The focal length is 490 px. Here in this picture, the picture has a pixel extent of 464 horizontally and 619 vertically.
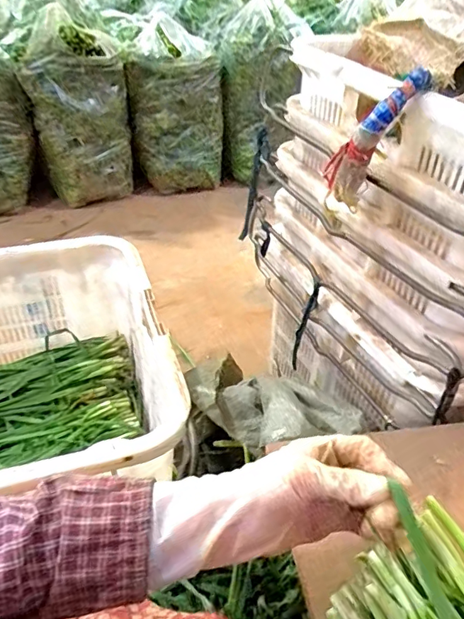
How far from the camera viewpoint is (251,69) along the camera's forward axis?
1612 mm

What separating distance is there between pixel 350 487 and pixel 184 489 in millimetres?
111

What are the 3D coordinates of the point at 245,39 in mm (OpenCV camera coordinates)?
(44, -850, 1572)

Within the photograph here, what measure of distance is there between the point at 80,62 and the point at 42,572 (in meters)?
1.43

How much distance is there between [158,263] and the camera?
140.2cm

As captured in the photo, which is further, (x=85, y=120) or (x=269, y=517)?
(x=85, y=120)

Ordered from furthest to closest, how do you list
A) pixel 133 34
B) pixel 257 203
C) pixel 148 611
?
1. pixel 133 34
2. pixel 257 203
3. pixel 148 611

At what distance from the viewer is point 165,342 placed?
653 millimetres

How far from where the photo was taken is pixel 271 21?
1.53m

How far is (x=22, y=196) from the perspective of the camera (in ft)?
5.05

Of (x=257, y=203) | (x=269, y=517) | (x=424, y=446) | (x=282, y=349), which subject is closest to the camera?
(x=269, y=517)

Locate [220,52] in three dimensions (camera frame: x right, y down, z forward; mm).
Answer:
(-39, -833, 1616)

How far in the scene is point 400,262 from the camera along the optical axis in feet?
1.98

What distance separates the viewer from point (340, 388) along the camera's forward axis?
0.82m

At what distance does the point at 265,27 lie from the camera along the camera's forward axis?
5.059 ft

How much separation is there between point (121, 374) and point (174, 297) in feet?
1.45

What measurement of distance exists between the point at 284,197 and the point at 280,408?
399 mm

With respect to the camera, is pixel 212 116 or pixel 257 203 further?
pixel 212 116

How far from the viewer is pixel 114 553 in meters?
0.31

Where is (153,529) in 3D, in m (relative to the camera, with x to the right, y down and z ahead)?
(-0.051, 0.143, 0.310)

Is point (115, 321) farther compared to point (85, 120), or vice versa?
point (85, 120)

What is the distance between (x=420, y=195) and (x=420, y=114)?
0.283ft

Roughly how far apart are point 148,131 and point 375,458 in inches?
57.94
